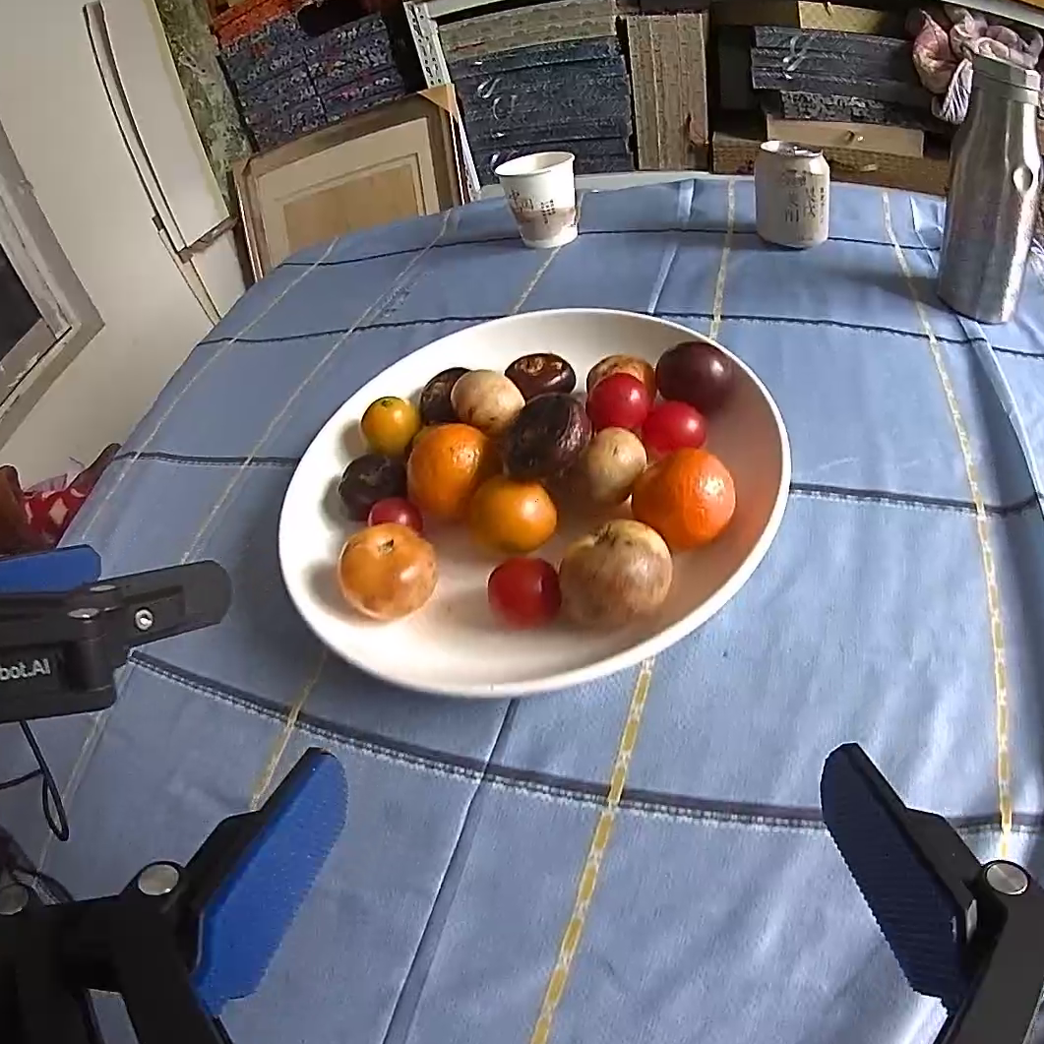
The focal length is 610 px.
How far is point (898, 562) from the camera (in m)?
0.26
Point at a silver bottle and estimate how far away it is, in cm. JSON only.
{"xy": [995, 176], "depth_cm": 27.2}
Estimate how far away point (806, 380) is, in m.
0.34
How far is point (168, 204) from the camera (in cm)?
101.2
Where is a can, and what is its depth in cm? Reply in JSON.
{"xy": [792, 176], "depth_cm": 38.6}
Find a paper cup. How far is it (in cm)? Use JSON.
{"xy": [541, 190], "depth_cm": 45.2}
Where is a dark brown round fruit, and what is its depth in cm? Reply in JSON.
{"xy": [552, 429], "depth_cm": 26.2}
